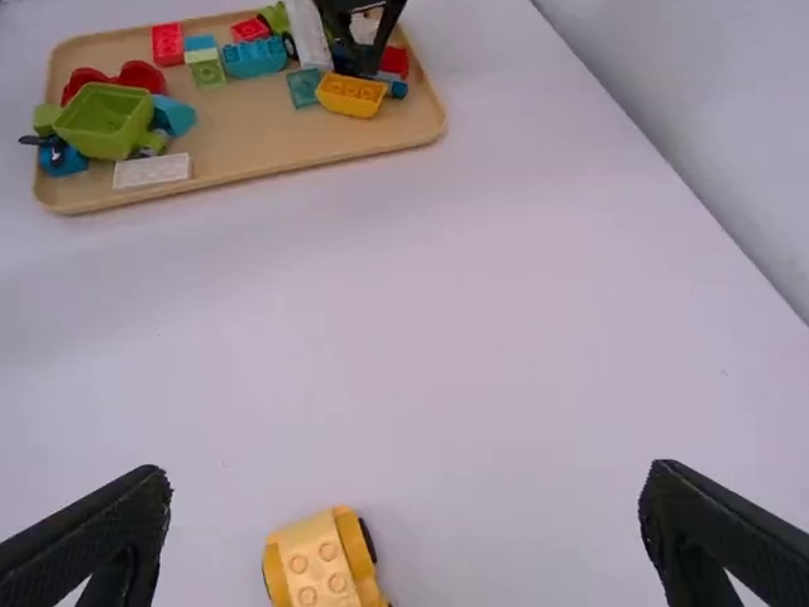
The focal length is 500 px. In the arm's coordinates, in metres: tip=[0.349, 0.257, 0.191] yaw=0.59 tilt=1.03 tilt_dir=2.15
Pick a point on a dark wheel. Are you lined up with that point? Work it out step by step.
Dark wheel: pixel (367, 534)
Spot straight below the gripper: (403, 582)
Gap right in the image ~ -0.022 m
Gap up in the image ~ 0.024 m
Image right, in the arm's axes = (cos(yaw), sin(yaw)) = (cos(0.59), sin(0.59)) = (0.831, 0.556)
Image up, in the arm's axes = (-sin(yaw), cos(yaw)) = (-0.556, 0.831)
Move = gap right * image right + gap up * image up = -0.022 * (0.831, 0.556) + 0.024 * (-0.556, 0.831) = (-0.032, 0.008) m
Goal = tip + move = (0.349, 0.257) + (-0.032, 0.008) = (0.317, 0.265) m
Distance to move = sqrt((-0.032)**2 + 0.008**2) = 0.033 m
Lined up (within 0.02 m)? 0.033 >= 0.02, so no
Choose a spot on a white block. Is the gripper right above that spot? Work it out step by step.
White block: pixel (158, 170)
Spot straight below the gripper: (403, 582)
Gap right in the image ~ -0.217 m
Gap up in the image ~ 0.318 m
Image right, in the arm's axes = (cos(yaw), sin(yaw)) = (cos(0.59), sin(0.59)) = (0.831, 0.556)
Image up, in the arm's axes = (-sin(yaw), cos(yaw)) = (-0.556, 0.831)
Move = gap right * image right + gap up * image up = -0.217 * (0.831, 0.556) + 0.318 * (-0.556, 0.831) = (-0.357, 0.144) m
Goal = tip + move = (0.349, 0.257) + (-0.357, 0.144) = (-0.008, 0.401) m
Distance to move = sqrt((-0.357)**2 + 0.144**2) = 0.385 m
Lined up (within 0.02 m)? 0.385 >= 0.02, so no
